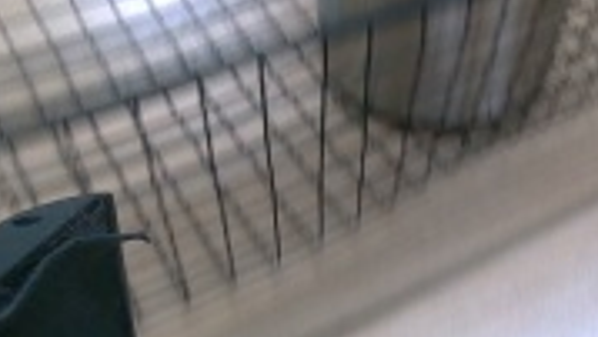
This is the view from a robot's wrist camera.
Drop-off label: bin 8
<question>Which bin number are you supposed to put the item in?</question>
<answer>It should go in bin 8.</answer>
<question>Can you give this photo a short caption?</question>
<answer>Shiny metal behind dark wires</answer>
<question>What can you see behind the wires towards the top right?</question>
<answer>A shiny, rounded metal object is behind the wires there.</answer>
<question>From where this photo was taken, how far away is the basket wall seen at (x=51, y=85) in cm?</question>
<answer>~30.0 cm.</answer>
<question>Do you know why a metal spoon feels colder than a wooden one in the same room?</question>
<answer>Metal conducts heat away from your hand faster than wood does.</answer>
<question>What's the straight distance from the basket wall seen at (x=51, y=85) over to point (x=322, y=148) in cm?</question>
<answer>~11.2 cm.</answer>
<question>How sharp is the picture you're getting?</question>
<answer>It's blurry and low in detail, with soft edges throughout.</answer>
